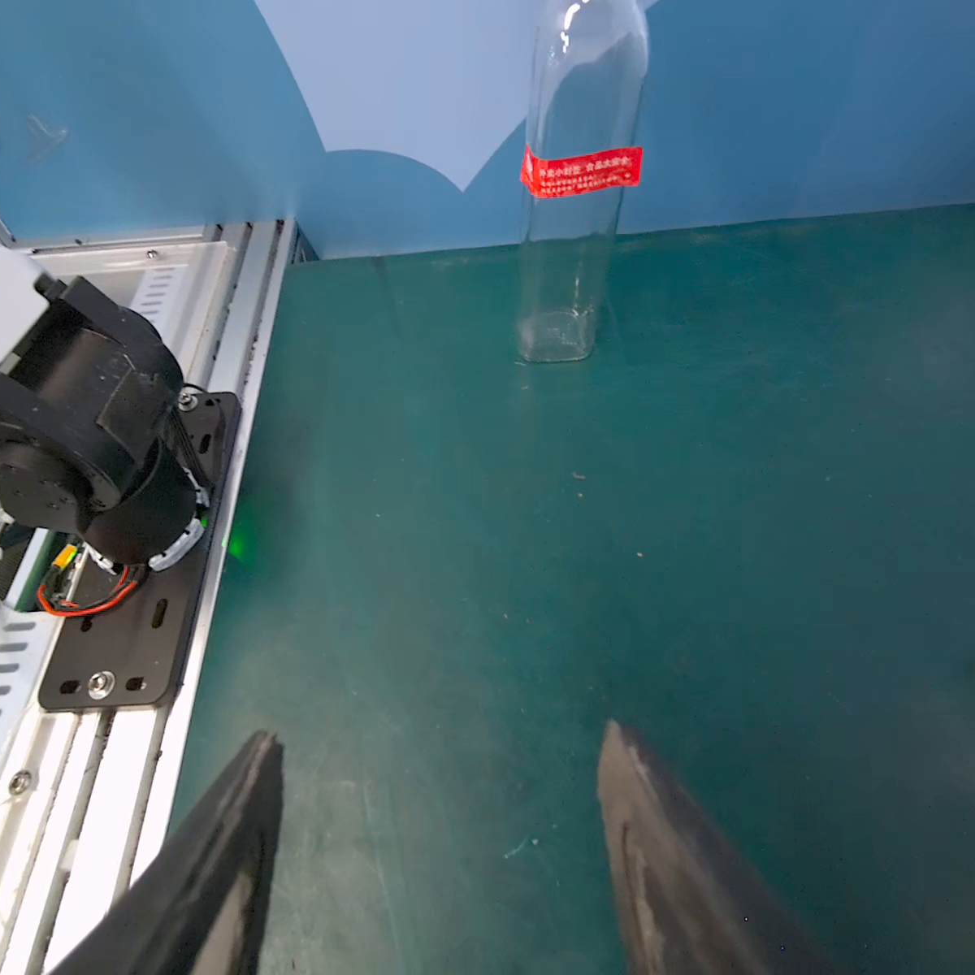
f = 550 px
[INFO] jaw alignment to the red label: 80 millimetres to the right, 83 millimetres up
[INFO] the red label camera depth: 301 millimetres
